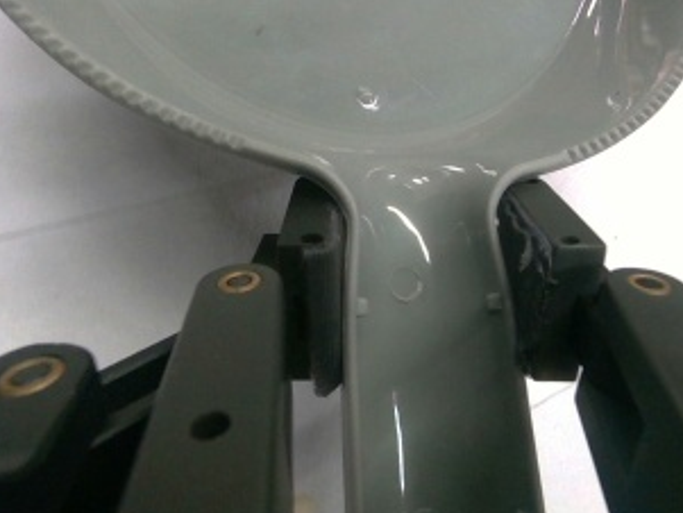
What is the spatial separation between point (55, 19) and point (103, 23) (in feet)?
0.046

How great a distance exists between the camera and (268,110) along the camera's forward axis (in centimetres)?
11.3

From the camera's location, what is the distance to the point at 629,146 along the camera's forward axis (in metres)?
0.192

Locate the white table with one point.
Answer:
(39,209)

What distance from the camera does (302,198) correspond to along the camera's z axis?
96 millimetres

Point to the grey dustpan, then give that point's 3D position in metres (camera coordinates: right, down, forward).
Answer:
(357, 60), at (0.004, -0.048, 0.119)

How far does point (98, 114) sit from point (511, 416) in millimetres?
128

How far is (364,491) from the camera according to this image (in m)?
0.081

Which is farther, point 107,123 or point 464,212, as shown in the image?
point 107,123

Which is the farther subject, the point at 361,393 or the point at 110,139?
the point at 110,139

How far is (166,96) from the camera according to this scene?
0.092 meters

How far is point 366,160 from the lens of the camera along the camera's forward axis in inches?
4.16

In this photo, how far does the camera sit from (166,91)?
0.094 meters

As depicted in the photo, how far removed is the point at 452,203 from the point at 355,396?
4.2 centimetres

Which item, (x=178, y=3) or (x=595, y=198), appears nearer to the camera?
(x=178, y=3)

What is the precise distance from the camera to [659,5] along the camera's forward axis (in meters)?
0.116

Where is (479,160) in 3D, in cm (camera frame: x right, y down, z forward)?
(3.0, -2.1, 10.4)

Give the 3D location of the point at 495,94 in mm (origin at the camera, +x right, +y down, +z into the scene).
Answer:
(40, -42, 123)
